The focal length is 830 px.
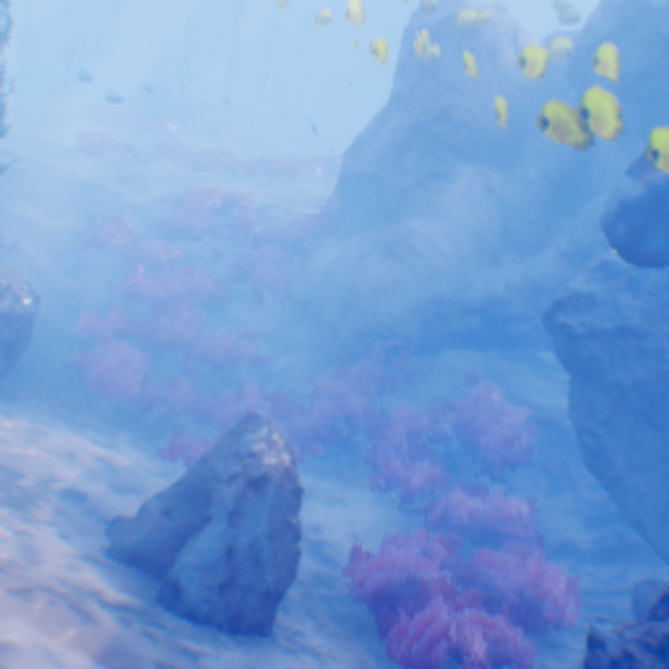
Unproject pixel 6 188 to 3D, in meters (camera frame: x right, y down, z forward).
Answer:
(-9.19, -4.33, 24.21)

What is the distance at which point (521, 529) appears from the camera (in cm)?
1357

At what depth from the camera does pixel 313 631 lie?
9.44m

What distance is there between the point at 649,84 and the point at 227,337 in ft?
36.5

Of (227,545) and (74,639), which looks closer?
(74,639)

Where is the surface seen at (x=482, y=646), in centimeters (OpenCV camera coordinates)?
(159, 313, 913)

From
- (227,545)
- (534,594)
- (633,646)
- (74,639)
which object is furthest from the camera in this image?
(534,594)

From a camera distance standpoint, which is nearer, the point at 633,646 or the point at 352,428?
the point at 633,646

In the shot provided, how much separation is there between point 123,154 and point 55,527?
2334 centimetres

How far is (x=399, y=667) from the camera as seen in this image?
8886 mm

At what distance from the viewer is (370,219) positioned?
21.9 metres

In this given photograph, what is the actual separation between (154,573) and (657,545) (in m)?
7.31

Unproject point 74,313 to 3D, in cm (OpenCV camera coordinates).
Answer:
(-553, -62, 1877)

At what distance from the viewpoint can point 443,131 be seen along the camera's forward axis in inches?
741

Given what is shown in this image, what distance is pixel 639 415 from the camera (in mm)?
13236

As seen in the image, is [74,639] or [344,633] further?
[344,633]

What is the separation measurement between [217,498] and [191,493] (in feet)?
3.33

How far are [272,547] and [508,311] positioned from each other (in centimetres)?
1024

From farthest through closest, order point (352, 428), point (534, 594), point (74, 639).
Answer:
point (352, 428), point (534, 594), point (74, 639)

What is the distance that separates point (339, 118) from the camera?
6255 centimetres

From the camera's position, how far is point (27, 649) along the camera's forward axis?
6.22 meters

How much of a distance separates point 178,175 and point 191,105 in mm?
16649

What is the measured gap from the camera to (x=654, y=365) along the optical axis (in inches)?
507
